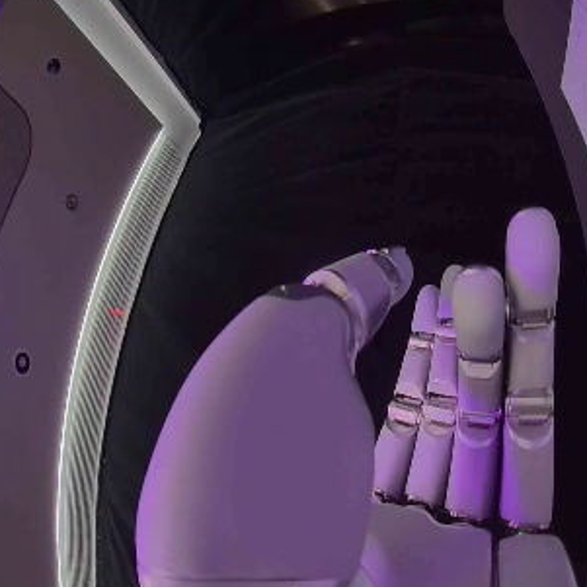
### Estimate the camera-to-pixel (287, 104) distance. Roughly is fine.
roughly 1113 mm

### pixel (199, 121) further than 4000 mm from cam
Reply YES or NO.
NO

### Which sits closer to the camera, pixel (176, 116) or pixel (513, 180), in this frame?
pixel (513, 180)

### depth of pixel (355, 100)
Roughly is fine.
roughly 893 mm

